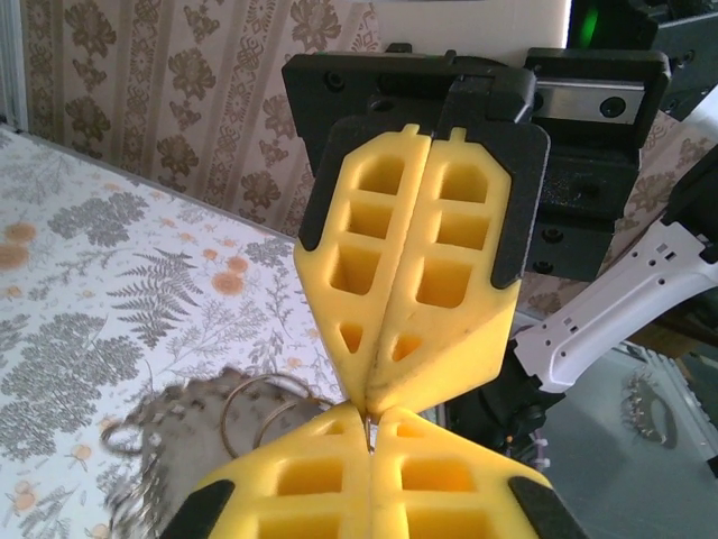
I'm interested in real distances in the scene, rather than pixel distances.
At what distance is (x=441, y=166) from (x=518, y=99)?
0.97 inches

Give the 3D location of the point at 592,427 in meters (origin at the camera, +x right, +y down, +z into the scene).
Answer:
(0.355, 0.242, 0.668)

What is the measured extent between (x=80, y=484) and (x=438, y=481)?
1.308ft

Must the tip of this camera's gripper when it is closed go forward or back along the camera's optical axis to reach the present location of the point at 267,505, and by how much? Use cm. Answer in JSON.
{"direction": "back", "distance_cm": 3.5}

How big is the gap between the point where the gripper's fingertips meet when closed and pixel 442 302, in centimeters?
3.2

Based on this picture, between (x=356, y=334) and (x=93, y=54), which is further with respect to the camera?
(x=93, y=54)

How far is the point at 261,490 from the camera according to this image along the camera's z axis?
2.45 inches

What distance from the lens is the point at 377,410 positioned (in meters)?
0.086

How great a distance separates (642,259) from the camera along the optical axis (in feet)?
1.300

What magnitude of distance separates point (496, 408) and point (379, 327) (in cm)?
43.1

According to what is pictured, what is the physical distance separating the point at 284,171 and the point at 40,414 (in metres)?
0.458

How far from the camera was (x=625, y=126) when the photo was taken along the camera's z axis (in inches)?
4.54

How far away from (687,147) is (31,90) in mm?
983

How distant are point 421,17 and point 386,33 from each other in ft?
0.040

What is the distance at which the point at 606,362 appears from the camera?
0.815 meters

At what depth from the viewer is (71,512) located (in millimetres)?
340

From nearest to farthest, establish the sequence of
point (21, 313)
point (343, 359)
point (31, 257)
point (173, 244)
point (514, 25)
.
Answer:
point (343, 359) → point (514, 25) → point (21, 313) → point (31, 257) → point (173, 244)

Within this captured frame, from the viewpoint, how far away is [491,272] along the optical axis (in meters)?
0.088

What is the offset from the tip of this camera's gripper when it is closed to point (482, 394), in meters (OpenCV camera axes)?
(0.135, 0.107, 0.403)

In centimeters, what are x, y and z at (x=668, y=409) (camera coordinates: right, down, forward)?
(55.1, 25.1, 78.0)

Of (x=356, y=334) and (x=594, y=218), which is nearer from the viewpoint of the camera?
(x=356, y=334)

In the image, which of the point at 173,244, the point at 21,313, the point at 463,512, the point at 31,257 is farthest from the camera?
the point at 173,244

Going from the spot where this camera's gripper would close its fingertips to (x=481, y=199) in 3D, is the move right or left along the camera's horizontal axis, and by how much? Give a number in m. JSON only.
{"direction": "right", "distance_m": 0.025}

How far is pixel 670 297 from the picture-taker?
38.4 centimetres

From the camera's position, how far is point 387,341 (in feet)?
0.289

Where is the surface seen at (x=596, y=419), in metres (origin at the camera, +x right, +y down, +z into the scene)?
(0.369, 0.235, 0.684)

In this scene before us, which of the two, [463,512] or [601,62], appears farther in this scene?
[601,62]
